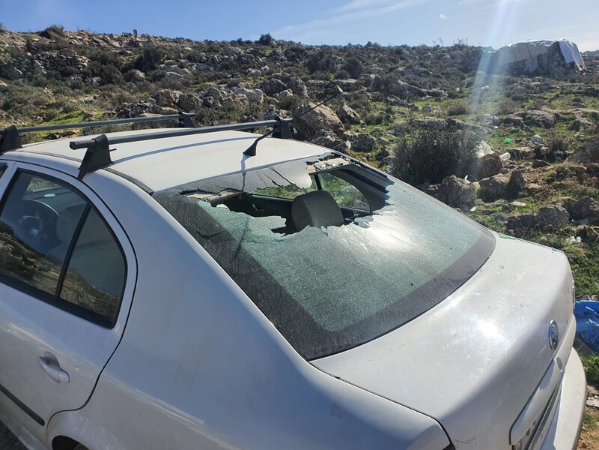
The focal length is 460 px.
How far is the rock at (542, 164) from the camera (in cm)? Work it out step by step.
Edge pixels: (532, 164), (550, 164)
Real size ≈ 37.5 cm
Apparent size = 550 − 532 = 18 px
Depth = focal length × real size / apparent size = 460 × 37.5 / 18 = 958.3 cm
